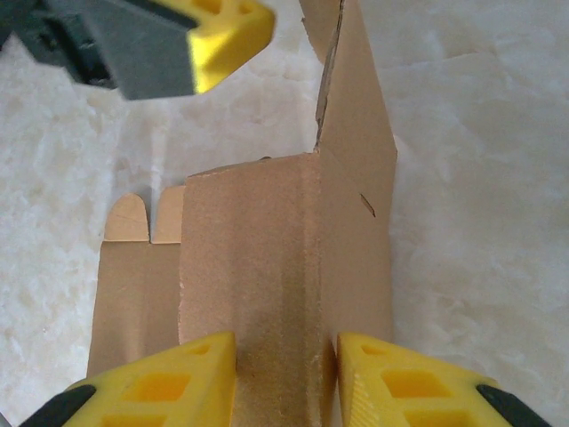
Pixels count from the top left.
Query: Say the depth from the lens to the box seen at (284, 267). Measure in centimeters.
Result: approx. 9.5 centimeters
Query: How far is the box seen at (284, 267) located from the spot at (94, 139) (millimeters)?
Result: approx. 339 millimeters
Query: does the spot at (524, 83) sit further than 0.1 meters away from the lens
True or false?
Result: true
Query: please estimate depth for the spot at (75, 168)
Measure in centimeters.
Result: approx. 35.7 centimeters
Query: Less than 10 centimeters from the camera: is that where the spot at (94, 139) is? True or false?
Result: false
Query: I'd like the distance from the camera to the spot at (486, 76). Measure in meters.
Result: approx. 0.235 meters
